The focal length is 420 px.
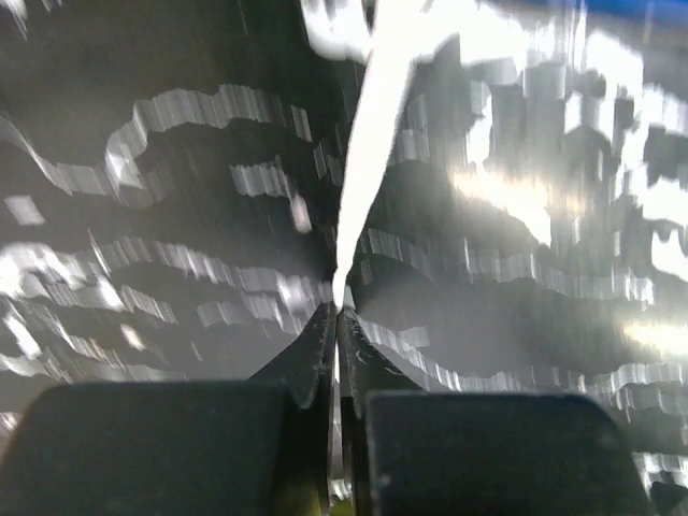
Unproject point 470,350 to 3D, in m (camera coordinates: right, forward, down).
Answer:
(0.047, 0.157, 0.033)

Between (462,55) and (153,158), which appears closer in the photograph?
(462,55)

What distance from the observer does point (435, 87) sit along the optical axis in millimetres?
112

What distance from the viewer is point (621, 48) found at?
0.343 feet

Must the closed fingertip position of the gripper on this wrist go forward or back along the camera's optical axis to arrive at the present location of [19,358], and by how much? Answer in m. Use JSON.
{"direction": "forward", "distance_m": 0.029}

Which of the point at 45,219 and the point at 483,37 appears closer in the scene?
the point at 483,37

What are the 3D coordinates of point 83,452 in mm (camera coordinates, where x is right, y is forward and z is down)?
(-19, 31, 14)

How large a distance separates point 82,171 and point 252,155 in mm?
56

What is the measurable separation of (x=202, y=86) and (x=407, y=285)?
0.290 feet

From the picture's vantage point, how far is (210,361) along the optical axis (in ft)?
0.558

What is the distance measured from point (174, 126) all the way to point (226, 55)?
0.026 m

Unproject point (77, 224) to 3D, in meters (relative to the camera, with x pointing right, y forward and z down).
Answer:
(-0.092, 0.142, -0.013)

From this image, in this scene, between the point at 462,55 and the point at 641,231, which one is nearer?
the point at 462,55

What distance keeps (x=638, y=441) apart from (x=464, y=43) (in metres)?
0.175

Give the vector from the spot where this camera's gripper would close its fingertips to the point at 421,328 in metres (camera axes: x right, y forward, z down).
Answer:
(0.030, 0.004, 0.005)

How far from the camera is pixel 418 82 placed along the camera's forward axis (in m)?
0.112

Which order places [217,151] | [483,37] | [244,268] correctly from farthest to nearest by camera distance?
[244,268] → [217,151] → [483,37]

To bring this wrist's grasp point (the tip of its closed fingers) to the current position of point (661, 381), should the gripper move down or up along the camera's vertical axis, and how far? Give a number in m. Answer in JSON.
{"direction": "down", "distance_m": 0.026}

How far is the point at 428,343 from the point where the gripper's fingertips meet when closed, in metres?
0.035

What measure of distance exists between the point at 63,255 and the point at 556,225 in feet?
0.551

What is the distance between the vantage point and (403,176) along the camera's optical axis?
125mm

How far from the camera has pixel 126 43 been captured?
0.369 ft

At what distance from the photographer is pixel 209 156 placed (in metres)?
0.127

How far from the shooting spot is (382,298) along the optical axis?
0.148 m

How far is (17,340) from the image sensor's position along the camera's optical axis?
17.2cm

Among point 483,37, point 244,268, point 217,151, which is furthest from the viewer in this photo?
point 244,268

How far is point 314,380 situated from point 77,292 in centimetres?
12.3
